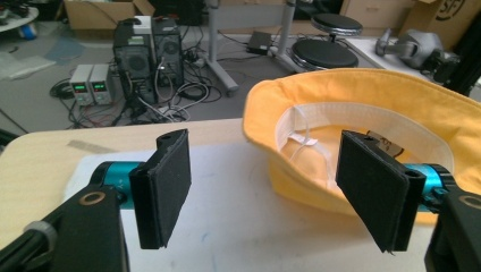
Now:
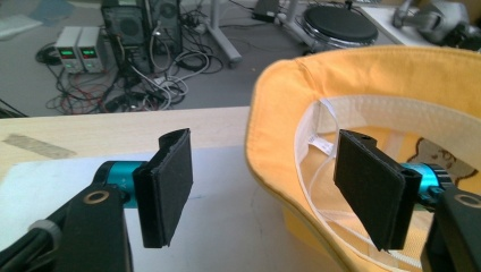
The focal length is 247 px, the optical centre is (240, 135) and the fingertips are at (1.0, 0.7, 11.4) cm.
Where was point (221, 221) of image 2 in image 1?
[227, 190]
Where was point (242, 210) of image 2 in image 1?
[243, 183]
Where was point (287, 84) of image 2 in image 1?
[270, 95]
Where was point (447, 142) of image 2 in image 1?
[384, 131]
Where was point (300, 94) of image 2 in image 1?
[279, 102]
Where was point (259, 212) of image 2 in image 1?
[254, 183]
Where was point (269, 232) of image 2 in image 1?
[262, 195]
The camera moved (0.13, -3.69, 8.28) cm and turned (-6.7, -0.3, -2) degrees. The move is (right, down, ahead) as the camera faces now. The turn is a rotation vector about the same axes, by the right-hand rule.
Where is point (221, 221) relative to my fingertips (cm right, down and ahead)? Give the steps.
Same point in image 1: (227, 190)
Lens distortion: small
Without the rotation = (227, 190) rotated by (6.7, 0.3, 2) degrees = (227, 160)
Disparity in y = 160 − 221 = -61 px
Pixels from centre = 160 − 135 = 25 px
Depth = (focal length × move down − pixels from centre × move ahead) / disparity = (247 × (-3.69) − 25 × 8.28) / (-61) = (-911.43 − 207) / (-61) = -1118.43 / (-61) = 18.3 cm
Right of the camera = (x − centre x) × depth / focal length = (221 − 240) × 18.3 / 247 = -1.4 cm
Down from the camera = (y − centre y) × depth / focal length = (221 − 135) × 18.3 / 247 = 6.4 cm
Offset = (right, down, depth) − fingertips = (-1.4, 6.4, 18.3) − (1.0, 0.7, 11.4) = (-2.4, 5.7, 6.9) cm
Between the fingers? no
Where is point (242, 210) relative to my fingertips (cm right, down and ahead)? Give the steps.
Same point in image 1: (243, 183)
Lens distortion: small
Without the rotation = (243, 183) rotated by (6.7, 0.3, 2) degrees = (243, 154)
Disparity in y = 154 − 210 = -56 px
Pixels from centre = 154 − 135 = 19 px
Depth = (focal length × move down − pixels from centre × move ahead) / disparity = (247 × (-3.69) − 19 × 8.28) / (-56) = (-911.43 − 157.32) / (-56) = -1068.75 / (-56) = 19.1 cm
Right of the camera = (x − centre x) × depth / focal length = (242 − 240) × 19.1 / 247 = 0.2 cm
Down from the camera = (y − centre y) × depth / focal length = (210 − 135) × 19.1 / 247 = 5.8 cm
Offset = (right, down, depth) − fingertips = (0.2, 5.8, 19.1) − (1.0, 0.7, 11.4) = (-0.8, 5.1, 7.7) cm
Between the fingers? no
